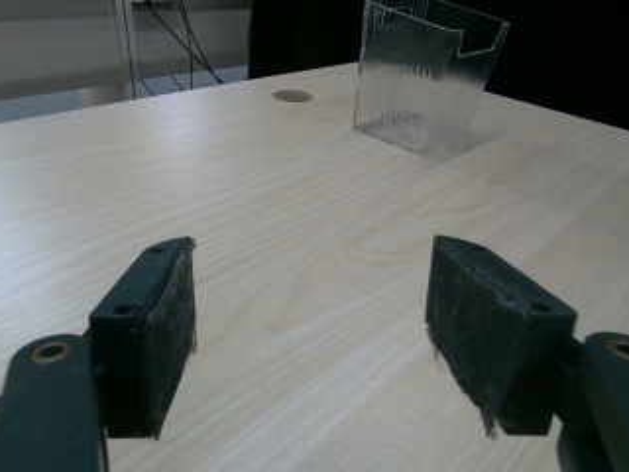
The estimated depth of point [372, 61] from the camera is 39 cm.
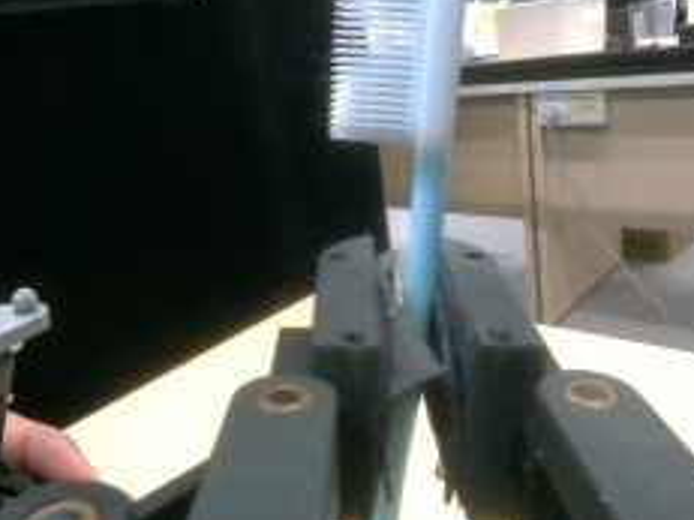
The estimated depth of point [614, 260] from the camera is 206 cm.
